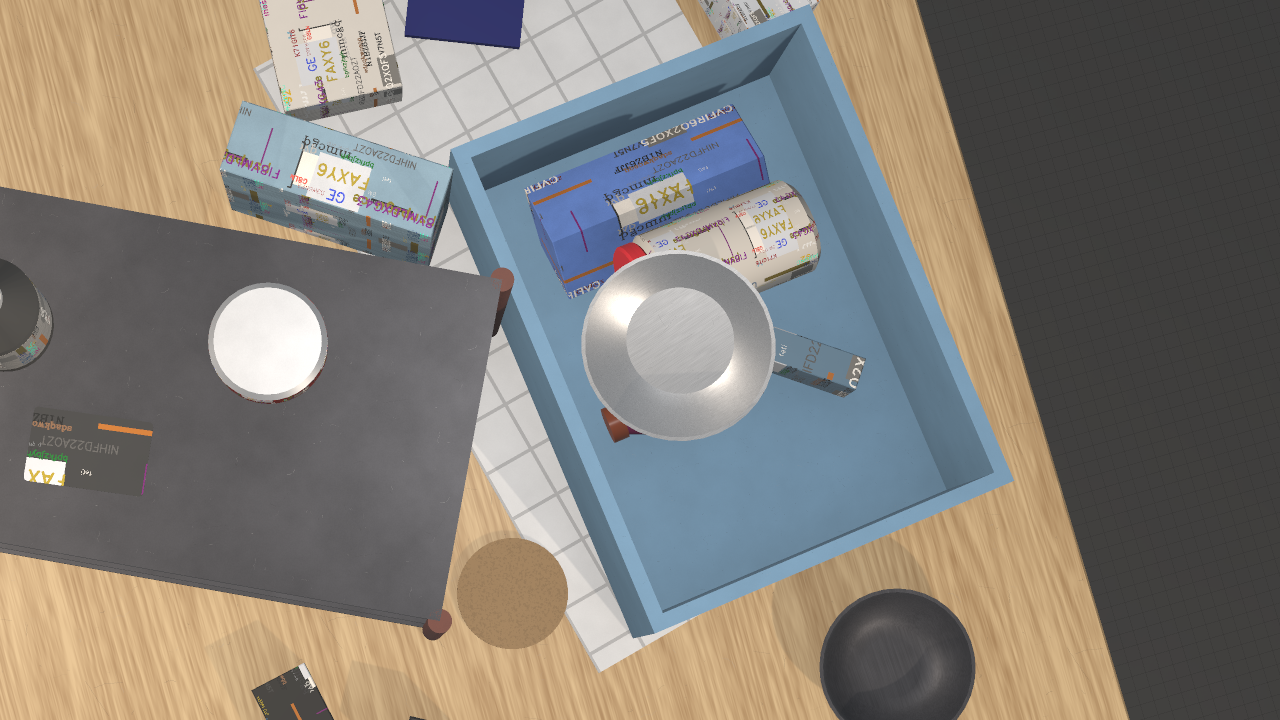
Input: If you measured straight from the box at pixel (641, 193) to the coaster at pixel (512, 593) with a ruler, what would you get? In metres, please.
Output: ~0.35m
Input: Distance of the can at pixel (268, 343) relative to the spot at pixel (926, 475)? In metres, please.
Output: ~0.64m
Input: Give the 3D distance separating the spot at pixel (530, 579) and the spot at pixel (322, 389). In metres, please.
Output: ~0.38m
